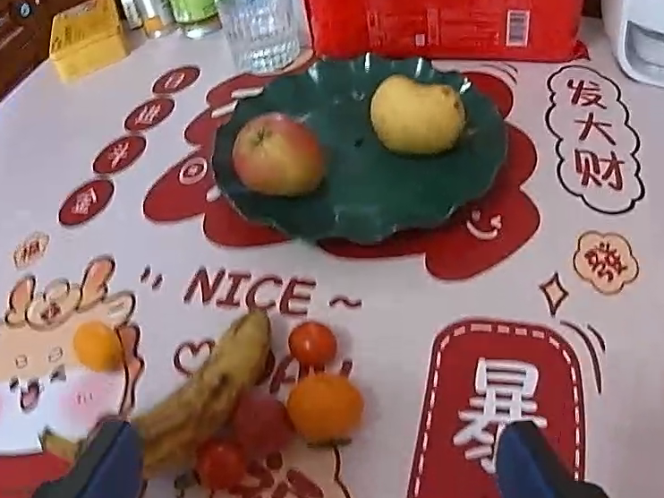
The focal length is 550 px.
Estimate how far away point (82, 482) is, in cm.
8.9
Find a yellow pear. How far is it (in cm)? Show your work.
Location: (413, 116)
Edges: (369, 108), (464, 128)
Size in the image = √((464 - 369)² + (128 - 108)²) = 97 px
Actual size ≈ 7.3 cm
Depth = focal length × actual size / size in the image = 550 × 7.3 / 97 = 41.4 cm
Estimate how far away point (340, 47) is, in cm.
53.3
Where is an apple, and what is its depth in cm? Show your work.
Location: (274, 149)
Edges: (233, 154), (323, 154)
Size in the image = 323 - 233 = 90 px
Actual size ≈ 6.6 cm
Depth = focal length × actual size / size in the image = 550 × 6.6 / 90 = 40.3 cm
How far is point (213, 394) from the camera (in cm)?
28.7
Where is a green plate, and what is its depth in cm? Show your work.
Location: (373, 193)
Edges: (215, 170), (505, 129)
Size in the image = √((505 - 215)² + (170 - 129)²) = 293 px
Actual size ≈ 23.4 cm
Depth = focal length × actual size / size in the image = 550 × 23.4 / 293 = 43.9 cm
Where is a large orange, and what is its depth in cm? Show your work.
Location: (324, 404)
Edges: (286, 407), (363, 407)
Size in the image = 363 - 286 = 77 px
Actual size ≈ 4.1 cm
Depth = focal length × actual size / size in the image = 550 × 4.1 / 77 = 29.3 cm
